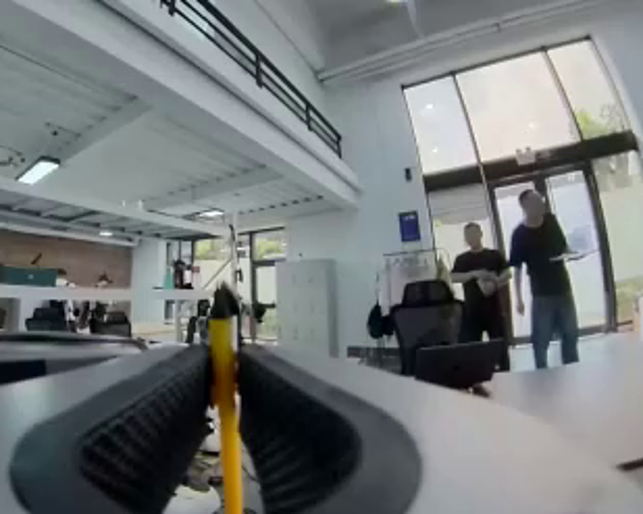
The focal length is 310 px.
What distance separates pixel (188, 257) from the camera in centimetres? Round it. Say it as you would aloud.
six hundred eighty-three centimetres

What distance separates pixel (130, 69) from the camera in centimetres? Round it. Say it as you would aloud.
one hundred thirty-six centimetres

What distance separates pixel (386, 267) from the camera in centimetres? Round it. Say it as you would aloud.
four hundred ninety-eight centimetres

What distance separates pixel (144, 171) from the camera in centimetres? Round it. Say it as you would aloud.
three hundred thirty-seven centimetres

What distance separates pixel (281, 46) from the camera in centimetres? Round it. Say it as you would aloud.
four hundred two centimetres

